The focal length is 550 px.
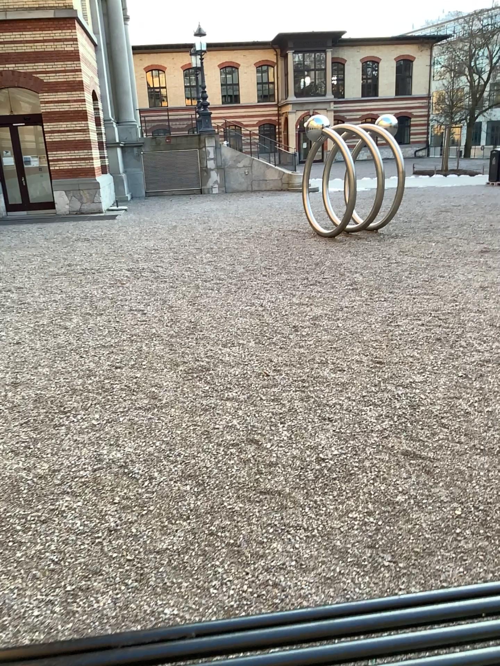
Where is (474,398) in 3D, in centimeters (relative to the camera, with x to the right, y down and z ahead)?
(149, 48, 365)

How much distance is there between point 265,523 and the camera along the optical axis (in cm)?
250

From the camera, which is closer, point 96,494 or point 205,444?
point 96,494

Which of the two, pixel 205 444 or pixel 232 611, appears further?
pixel 205 444

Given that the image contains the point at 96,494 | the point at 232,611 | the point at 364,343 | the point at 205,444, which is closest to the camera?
the point at 232,611

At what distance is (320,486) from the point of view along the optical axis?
9.02 feet

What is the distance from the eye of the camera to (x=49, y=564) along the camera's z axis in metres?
2.29

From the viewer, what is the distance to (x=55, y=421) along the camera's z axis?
354 centimetres

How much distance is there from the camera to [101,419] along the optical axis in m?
3.54

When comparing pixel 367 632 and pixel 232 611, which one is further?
pixel 232 611

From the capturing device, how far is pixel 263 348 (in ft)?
15.3

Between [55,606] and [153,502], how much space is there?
69 centimetres

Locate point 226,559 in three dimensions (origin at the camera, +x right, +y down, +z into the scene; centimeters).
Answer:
(-9, 97, 228)

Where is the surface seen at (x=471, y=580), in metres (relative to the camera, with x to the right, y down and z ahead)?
(0.84, 0.97, 2.09)

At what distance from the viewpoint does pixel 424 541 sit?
91.9 inches

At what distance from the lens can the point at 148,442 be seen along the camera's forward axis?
10.6 ft

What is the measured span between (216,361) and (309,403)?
104cm

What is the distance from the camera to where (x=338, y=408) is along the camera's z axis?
11.7ft

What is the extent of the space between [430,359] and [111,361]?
253 cm

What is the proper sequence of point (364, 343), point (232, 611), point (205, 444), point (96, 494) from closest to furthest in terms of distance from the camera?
point (232, 611) < point (96, 494) < point (205, 444) < point (364, 343)

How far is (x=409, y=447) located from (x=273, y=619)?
1.89 meters

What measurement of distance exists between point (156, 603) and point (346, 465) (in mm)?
1253

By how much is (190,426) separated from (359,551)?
1418 millimetres
